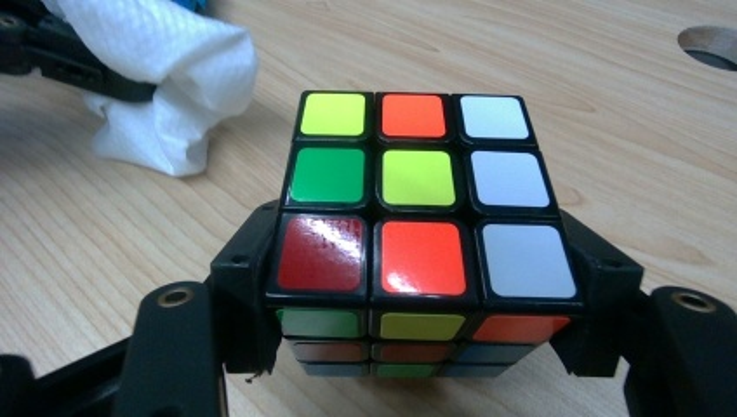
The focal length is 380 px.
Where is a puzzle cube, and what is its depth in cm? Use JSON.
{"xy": [419, 226], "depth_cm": 7.6}
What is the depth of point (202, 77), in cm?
13.6
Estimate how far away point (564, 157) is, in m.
0.184
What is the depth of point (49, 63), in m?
0.149
